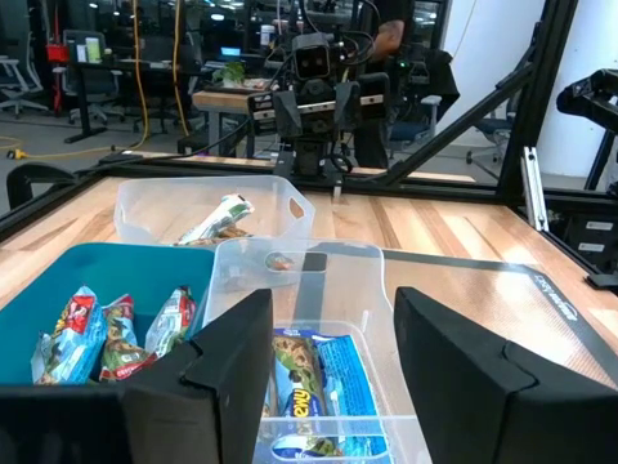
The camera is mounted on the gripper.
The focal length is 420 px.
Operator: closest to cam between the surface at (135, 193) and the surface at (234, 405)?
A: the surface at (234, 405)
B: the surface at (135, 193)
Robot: A
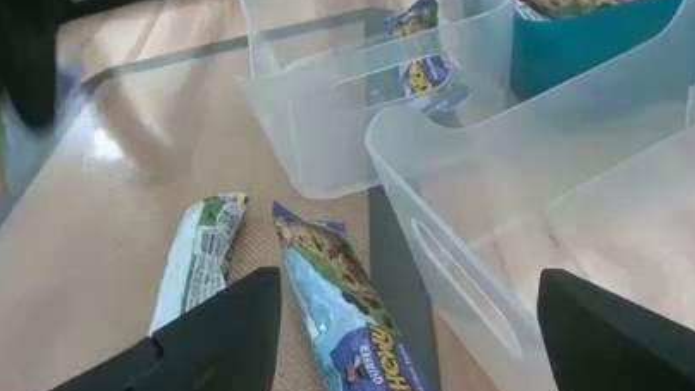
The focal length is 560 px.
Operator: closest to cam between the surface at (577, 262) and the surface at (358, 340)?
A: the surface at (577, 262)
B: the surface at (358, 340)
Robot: B
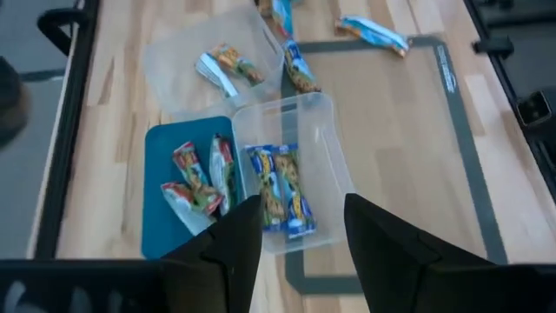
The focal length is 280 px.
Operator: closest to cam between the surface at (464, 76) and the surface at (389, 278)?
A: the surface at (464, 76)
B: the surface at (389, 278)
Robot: B
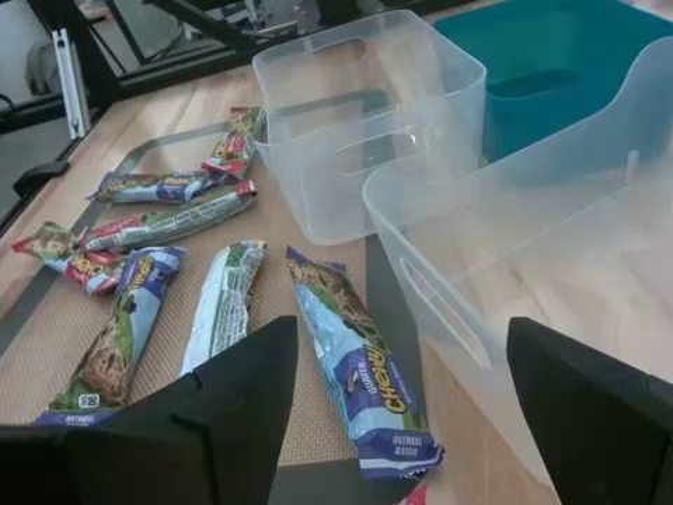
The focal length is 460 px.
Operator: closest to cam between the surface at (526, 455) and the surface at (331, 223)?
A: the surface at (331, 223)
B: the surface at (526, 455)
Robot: B
